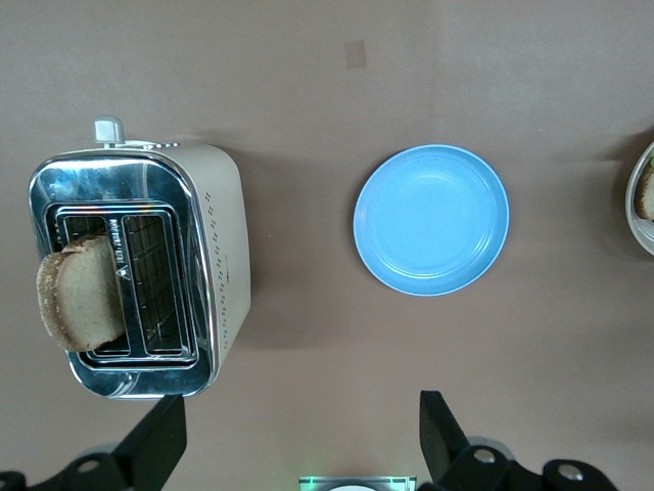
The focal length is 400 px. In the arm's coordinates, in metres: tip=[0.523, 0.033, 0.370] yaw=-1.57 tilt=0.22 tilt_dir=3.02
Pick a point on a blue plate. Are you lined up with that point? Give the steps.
Blue plate: at (432, 209)
Spot straight below the gripper: (329, 209)
Error right in the picture ~ 0.136 m
Error up in the picture ~ 0.000 m
Picture right, in the arm's axes = (cos(yaw), sin(yaw)) = (cos(-1.57), sin(-1.57)) = (0.001, -1.000)
Picture up, in the arm's axes = (-sin(yaw), cos(yaw)) = (1.000, 0.001)
Move = error right * picture right + error up * picture up = 0.136 * (0.001, -1.000) + 0.000 * (1.000, 0.001) = (0.000, -0.136) m
Goal = tip + move = (0.523, 0.033) + (0.000, -0.136) = (0.523, -0.103) m
Distance to move = sqrt(0.000**2 + (-0.136)**2) = 0.136 m
Lined up (within 0.02 m)? 0.136 >= 0.02, so no
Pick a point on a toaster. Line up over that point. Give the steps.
Toaster: at (165, 199)
Spot straight below the gripper: (329, 209)
Error right in the picture ~ -0.136 m
Error up in the picture ~ 0.050 m
Picture right, in the arm's axes = (cos(yaw), sin(yaw)) = (cos(-1.57), sin(-1.57)) = (0.001, -1.000)
Picture up, in the arm's axes = (-sin(yaw), cos(yaw)) = (1.000, 0.001)
Move = error right * picture right + error up * picture up = -0.136 * (0.001, -1.000) + 0.050 * (1.000, 0.001) = (0.050, 0.136) m
Goal = tip + move = (0.523, 0.033) + (0.050, 0.136) = (0.573, 0.169) m
Distance to move = sqrt(0.050**2 + 0.136**2) = 0.145 m
Already lined up (within 0.02 m)? 0.145 >= 0.02, so no
